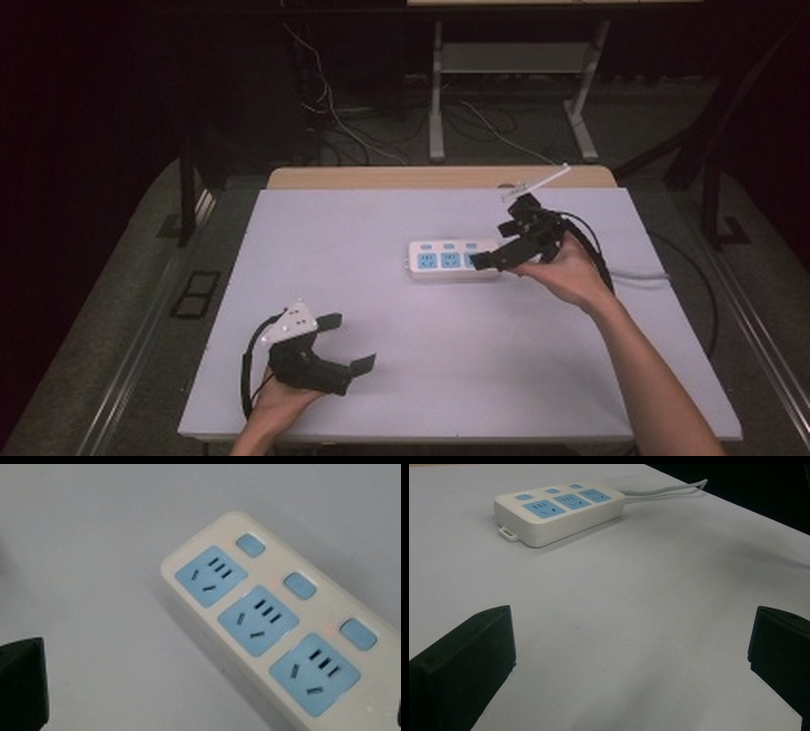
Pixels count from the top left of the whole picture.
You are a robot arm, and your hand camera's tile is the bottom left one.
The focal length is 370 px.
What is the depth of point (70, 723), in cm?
23.4
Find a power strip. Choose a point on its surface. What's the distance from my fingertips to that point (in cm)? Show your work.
Where the fingertips would meet: at (213, 650), depth ≈ 11.2 cm
Power strip: at (282, 629), depth ≈ 20.0 cm
Forward = object depth - fingertip depth = 20.0 - 11.2 = 8.8 cm
Right of the fingertips ≈ 4.5 cm
Down from the fingertips ≈ -0.5 cm
Total distance = sqrt(forward^2 + right^2 + down^2) = sqrt(8.8^2 + 4.5^2 + (-0.5)^2) = 9.9 cm
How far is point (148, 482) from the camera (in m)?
0.314
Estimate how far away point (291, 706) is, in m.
0.182
